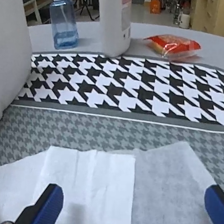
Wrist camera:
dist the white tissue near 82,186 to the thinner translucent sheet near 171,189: 7.0 centimeters.
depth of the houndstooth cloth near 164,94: 21.9 centimeters.
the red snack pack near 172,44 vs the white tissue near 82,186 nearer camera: The white tissue.
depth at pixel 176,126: 18.4 centimeters.
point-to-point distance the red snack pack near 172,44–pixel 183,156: 18.2 centimeters.
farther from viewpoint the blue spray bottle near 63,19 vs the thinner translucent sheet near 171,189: The blue spray bottle.
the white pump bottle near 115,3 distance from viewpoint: 22.7 centimeters.
